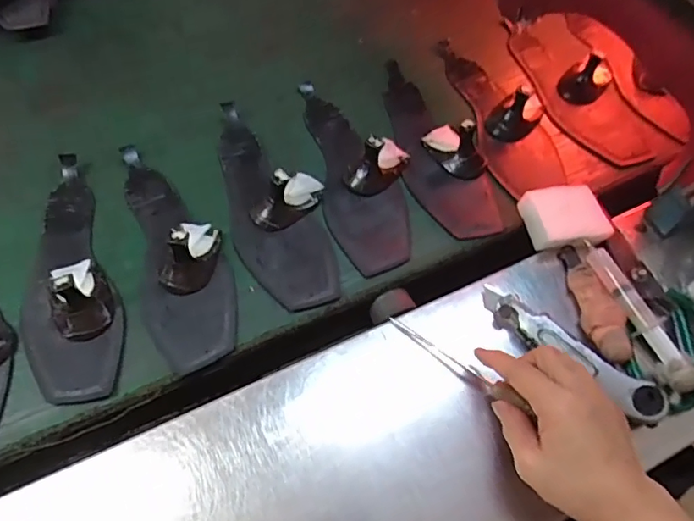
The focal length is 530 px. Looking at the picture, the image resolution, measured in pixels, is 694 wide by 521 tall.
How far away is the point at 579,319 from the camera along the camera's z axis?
1.557 ft

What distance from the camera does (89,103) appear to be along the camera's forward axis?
0.62m

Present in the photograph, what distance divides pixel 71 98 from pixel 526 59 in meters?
0.56

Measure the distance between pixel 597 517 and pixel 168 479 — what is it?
0.30 metres

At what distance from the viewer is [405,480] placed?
0.41 metres

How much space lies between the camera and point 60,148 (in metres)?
0.58

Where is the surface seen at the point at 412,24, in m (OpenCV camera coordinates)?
(0.090, -0.322, 0.730)

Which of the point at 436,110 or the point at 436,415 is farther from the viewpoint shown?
the point at 436,110

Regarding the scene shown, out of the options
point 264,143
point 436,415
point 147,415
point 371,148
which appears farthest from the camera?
point 264,143

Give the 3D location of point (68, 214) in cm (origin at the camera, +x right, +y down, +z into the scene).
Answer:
(-27.9, -4.6, 53.2)

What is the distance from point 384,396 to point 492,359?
0.299 ft

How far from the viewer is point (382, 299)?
1.665 ft

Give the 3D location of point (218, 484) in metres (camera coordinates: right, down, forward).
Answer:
(-0.096, 0.167, 0.396)

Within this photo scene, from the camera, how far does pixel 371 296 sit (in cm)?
50.7

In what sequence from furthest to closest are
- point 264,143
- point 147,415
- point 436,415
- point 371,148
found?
1. point 264,143
2. point 371,148
3. point 147,415
4. point 436,415

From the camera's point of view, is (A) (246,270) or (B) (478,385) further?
(A) (246,270)

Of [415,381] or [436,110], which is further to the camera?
[436,110]

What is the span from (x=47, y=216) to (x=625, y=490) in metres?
0.54

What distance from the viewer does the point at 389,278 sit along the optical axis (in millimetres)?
513

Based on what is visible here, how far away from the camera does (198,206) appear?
0.55 meters

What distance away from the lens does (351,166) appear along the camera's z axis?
56.8 cm

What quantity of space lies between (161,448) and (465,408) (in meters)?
0.24

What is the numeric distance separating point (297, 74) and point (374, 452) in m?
0.45
